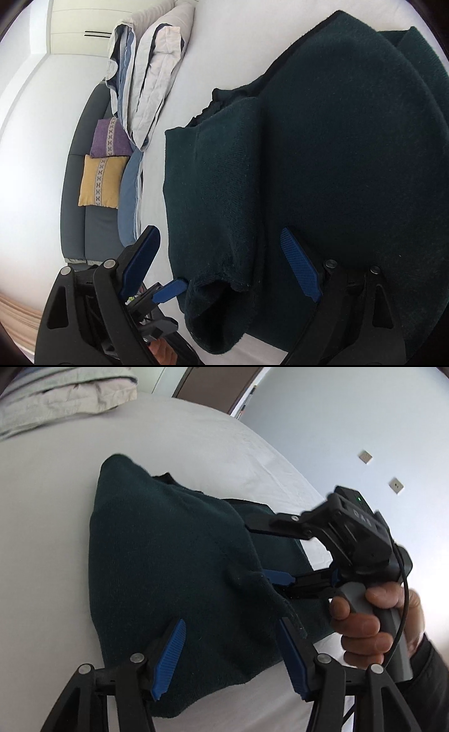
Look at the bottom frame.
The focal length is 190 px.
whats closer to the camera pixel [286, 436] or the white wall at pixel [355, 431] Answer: white wall at pixel [355, 431]
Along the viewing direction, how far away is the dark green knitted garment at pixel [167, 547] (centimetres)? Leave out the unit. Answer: 13.5
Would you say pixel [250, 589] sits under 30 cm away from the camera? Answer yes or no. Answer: yes
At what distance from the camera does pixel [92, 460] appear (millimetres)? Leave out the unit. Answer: 251
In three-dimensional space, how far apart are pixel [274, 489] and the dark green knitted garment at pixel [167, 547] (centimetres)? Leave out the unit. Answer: 41.3
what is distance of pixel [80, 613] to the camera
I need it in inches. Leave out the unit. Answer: 4.7
